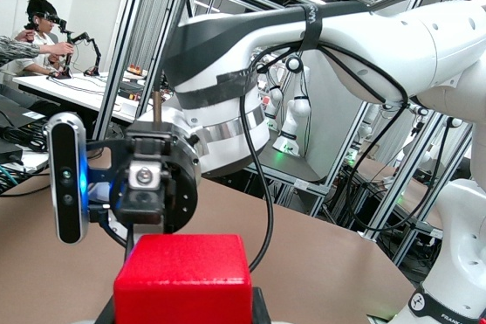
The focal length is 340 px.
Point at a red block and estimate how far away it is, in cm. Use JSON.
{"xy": [182, 286], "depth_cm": 11.7}
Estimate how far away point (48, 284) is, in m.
0.578
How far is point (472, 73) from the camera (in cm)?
42.9
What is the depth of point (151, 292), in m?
0.117
